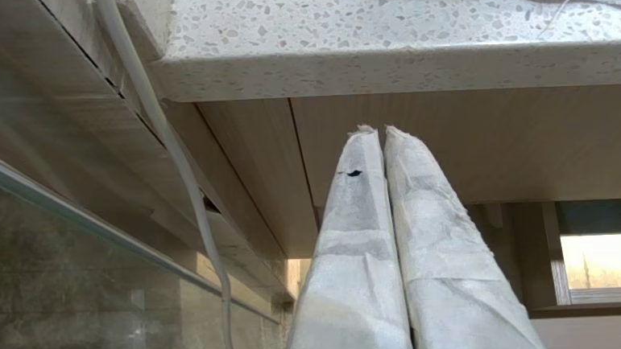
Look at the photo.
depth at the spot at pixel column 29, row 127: 20.2 cm
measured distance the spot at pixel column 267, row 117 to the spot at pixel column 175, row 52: 10.9 cm
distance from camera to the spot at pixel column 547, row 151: 38.7 cm
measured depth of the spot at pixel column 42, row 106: 20.7 cm
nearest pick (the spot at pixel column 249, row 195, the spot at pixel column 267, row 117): the spot at pixel column 267, row 117
